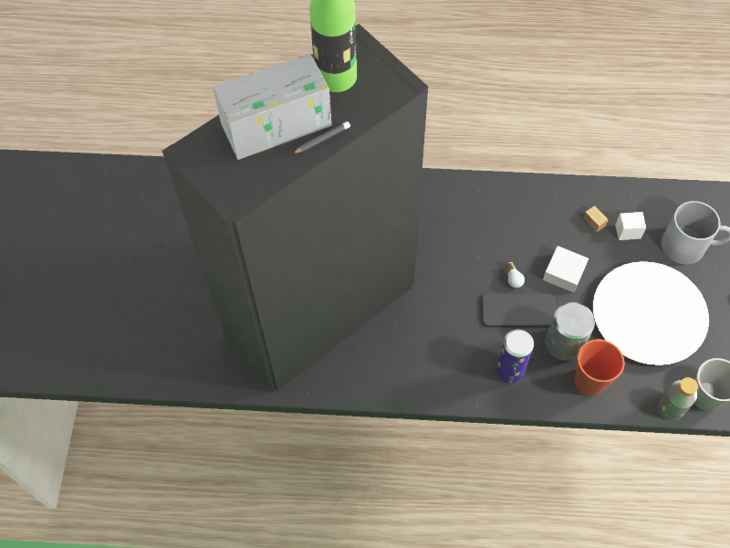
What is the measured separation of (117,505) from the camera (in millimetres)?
2579

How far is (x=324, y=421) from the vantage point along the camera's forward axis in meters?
2.68

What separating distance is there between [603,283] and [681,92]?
5.187 ft

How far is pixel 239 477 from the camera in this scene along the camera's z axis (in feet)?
8.57

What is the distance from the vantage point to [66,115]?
3190 mm

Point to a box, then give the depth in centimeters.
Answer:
(274, 106), 125.0 centimeters

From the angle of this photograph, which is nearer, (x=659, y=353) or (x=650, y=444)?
(x=659, y=353)

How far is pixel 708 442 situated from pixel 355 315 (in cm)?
133.5

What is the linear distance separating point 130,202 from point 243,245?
0.76m

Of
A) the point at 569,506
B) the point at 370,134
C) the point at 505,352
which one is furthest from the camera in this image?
the point at 569,506

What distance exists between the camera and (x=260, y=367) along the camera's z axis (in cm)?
174.7

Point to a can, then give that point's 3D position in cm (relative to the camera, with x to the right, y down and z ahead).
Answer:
[515, 355], at (26.4, 14.4, 169.0)

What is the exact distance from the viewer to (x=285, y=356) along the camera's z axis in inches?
67.29

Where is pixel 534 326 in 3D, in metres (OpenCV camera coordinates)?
(0.327, 0.101, 1.857)

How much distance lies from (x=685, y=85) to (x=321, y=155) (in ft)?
7.44

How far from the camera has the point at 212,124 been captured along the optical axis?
133.8 centimetres

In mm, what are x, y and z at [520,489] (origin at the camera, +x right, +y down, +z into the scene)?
(419, 578, 2587)

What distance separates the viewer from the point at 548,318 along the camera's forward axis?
1.86 metres

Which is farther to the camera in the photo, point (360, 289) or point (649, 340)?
point (649, 340)
